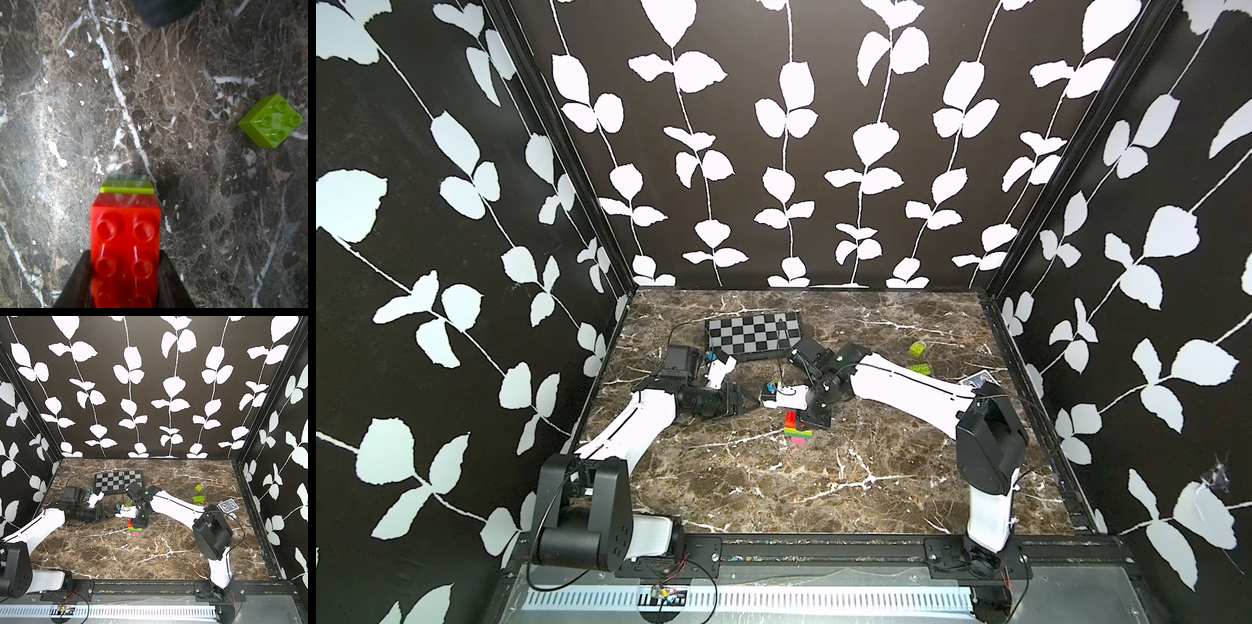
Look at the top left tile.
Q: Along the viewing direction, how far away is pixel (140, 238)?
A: Estimated at 7.4 cm.
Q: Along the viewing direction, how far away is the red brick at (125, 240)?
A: Estimated at 7.4 cm.
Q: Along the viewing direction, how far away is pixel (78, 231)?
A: Estimated at 17.3 cm.
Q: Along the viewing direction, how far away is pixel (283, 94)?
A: Estimated at 19.1 cm.
